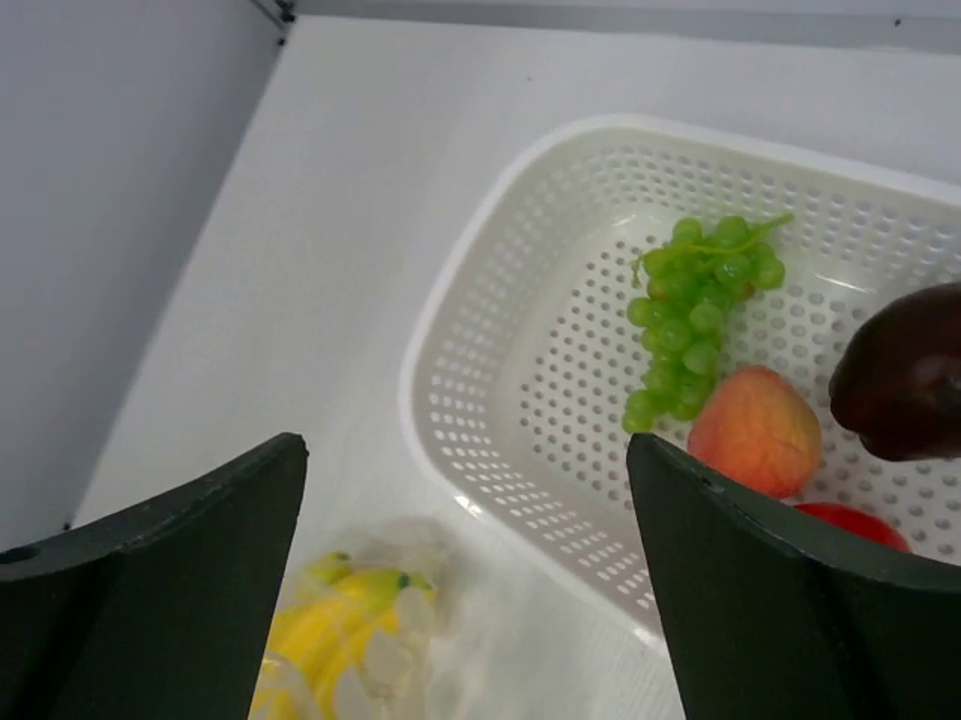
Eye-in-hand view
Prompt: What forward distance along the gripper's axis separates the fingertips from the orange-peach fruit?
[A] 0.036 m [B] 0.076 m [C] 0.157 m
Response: [B] 0.076 m

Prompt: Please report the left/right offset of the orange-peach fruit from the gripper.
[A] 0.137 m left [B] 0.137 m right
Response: [B] 0.137 m right

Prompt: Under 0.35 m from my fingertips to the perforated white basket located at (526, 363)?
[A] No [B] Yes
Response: [B] Yes

